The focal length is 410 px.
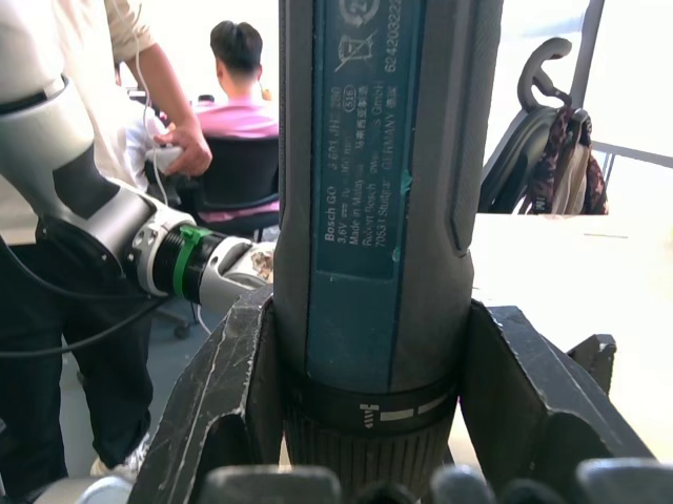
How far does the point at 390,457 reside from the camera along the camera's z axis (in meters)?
0.080

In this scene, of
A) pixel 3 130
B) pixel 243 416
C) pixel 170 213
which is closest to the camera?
pixel 243 416

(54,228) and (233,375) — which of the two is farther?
(54,228)

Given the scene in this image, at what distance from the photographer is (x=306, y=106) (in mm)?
64

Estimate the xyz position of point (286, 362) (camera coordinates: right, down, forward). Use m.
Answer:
(-0.010, 0.022, 0.080)

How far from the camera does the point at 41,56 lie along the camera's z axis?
0.223 meters

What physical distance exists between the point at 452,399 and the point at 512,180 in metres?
0.863

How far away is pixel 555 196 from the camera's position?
86.7cm

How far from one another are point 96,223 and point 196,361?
25.5 cm

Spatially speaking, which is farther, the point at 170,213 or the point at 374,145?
the point at 170,213

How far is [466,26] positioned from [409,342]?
0.050 m

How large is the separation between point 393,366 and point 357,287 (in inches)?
0.64

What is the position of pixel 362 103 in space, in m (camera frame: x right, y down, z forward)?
(0.004, -0.022, 0.061)

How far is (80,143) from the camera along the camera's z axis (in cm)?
25.9

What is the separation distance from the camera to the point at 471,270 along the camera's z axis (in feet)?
0.244

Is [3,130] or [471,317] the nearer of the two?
[471,317]

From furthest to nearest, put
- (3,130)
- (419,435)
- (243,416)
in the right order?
1. (3,130)
2. (419,435)
3. (243,416)

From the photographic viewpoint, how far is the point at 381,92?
0.060 metres

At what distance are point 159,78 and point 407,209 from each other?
91.1 cm

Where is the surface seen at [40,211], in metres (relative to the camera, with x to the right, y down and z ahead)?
(-0.196, -0.026, 0.269)

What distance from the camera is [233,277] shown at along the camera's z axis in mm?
266

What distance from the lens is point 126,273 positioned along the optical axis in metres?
0.289
